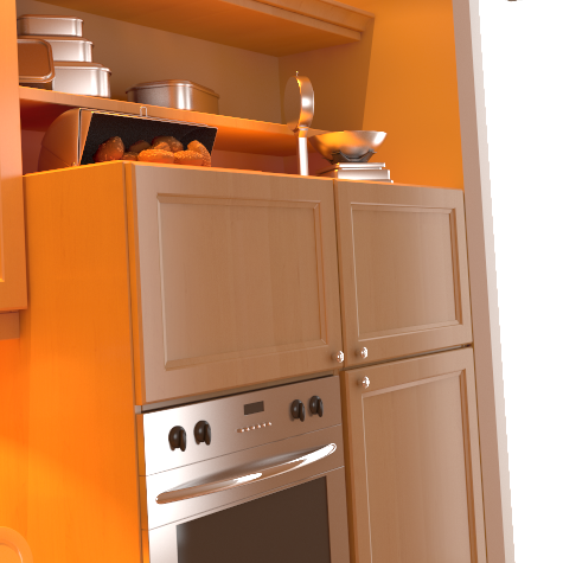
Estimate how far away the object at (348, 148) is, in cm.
261.8
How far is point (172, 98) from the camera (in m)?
2.505
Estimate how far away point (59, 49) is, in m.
2.214
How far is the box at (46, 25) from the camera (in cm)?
225.0
